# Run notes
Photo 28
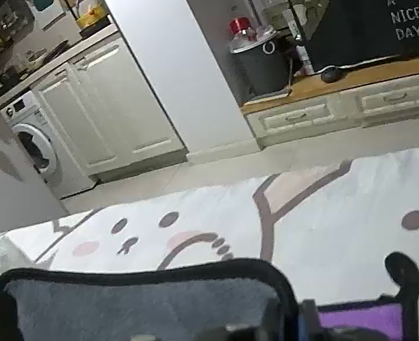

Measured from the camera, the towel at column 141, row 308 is 0.20 m away.
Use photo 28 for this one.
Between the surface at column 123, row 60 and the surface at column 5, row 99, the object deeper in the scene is the surface at column 5, row 99.
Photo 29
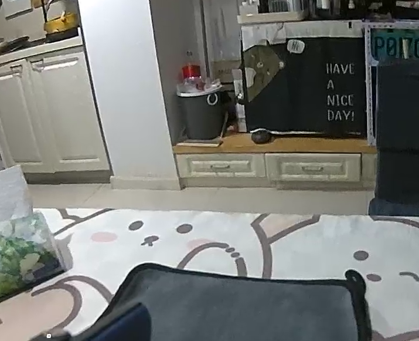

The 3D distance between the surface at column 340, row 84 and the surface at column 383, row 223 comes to 1.54 m.
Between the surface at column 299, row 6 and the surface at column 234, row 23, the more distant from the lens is the surface at column 234, row 23.
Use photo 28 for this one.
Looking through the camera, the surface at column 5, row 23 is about 3.01 m away.
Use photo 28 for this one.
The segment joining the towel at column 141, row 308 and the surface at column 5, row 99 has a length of 3.04 m.
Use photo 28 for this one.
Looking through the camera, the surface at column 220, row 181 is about 2.17 m away.
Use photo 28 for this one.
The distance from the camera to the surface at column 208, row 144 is 2.36 m.
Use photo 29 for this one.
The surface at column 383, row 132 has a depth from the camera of 1.10 m.
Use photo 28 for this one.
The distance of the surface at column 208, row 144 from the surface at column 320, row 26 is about 0.88 m.
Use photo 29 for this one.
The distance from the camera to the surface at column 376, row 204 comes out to 1.19 m.
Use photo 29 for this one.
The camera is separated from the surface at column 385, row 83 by 1.04 m.
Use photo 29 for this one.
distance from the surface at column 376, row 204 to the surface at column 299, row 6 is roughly 1.16 m
